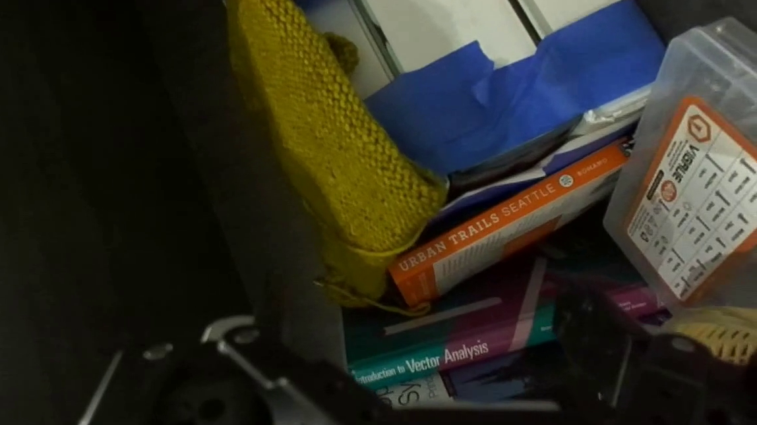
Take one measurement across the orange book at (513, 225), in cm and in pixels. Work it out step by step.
Real span ≈ 15.3 cm
Edge pixels: (397, 287), (620, 169)
Span in the image = √((620 - 397)² + (287 - 169)²) = 252 px
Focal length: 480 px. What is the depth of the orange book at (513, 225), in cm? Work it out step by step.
Depth = focal length · real span / span in the image = 480 · 15.3 / 252 = 29.1 cm
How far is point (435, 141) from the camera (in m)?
0.26
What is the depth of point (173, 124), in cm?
54.8
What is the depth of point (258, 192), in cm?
54.6
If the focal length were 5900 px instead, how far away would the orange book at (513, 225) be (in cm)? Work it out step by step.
Depth = focal length · real span / span in the image = 5900 · 15.3 / 252 = 358.2 cm
